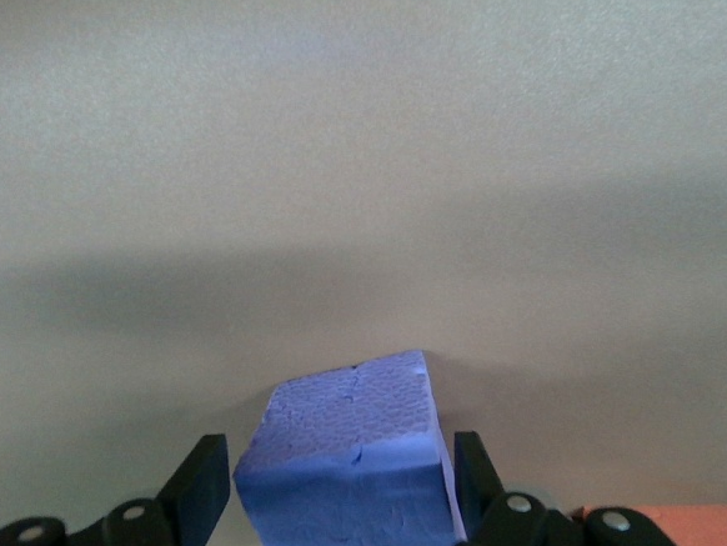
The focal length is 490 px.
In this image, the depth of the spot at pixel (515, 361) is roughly 7.3 inches.
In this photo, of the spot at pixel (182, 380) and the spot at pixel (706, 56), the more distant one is the spot at pixel (182, 380).
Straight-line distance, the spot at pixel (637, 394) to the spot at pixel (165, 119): 8.0 inches.
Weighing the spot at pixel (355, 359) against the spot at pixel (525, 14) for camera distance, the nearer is the spot at pixel (525, 14).
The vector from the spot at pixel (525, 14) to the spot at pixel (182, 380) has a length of 7.3 inches.
